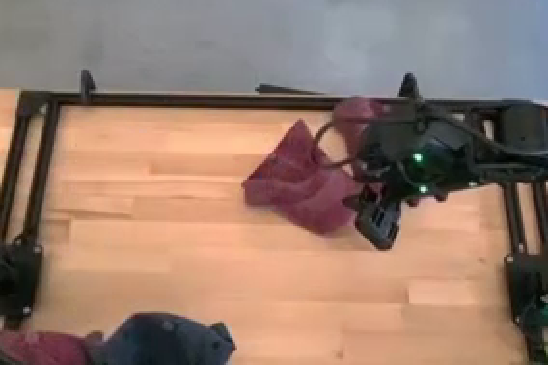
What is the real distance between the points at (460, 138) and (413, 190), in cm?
11.0
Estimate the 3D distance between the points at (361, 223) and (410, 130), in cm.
13.1
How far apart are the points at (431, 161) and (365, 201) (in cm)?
11.0
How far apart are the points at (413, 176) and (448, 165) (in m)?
0.070
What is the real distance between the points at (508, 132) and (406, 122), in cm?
10.1
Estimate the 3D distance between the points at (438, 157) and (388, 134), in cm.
5.7
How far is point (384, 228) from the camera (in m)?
0.710
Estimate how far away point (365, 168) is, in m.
0.700
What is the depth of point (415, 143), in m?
0.611
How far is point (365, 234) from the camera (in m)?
0.715
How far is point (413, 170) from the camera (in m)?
0.695
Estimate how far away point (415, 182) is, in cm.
70.7
